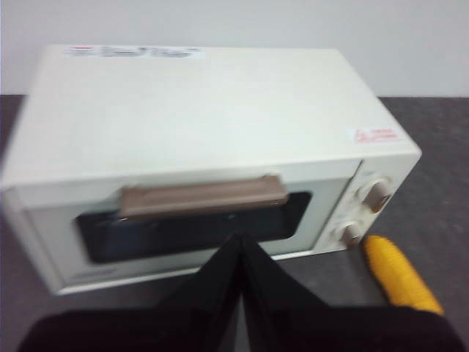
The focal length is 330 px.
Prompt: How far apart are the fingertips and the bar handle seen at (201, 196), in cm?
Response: 14.5 cm

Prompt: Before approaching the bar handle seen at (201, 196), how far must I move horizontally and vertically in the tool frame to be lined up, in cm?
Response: left: 3.1 cm, then down: 3.7 cm

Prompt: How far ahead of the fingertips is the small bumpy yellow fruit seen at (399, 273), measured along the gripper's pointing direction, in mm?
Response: 252 mm

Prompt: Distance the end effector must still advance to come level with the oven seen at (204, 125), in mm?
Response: 202 mm

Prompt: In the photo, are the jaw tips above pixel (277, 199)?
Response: no

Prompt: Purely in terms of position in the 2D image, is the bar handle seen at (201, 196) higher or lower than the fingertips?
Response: higher

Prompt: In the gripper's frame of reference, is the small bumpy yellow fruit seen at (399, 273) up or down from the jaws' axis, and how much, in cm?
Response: down: 19.4 cm

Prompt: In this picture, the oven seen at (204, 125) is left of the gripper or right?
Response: left

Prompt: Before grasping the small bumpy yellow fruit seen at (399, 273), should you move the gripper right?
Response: yes

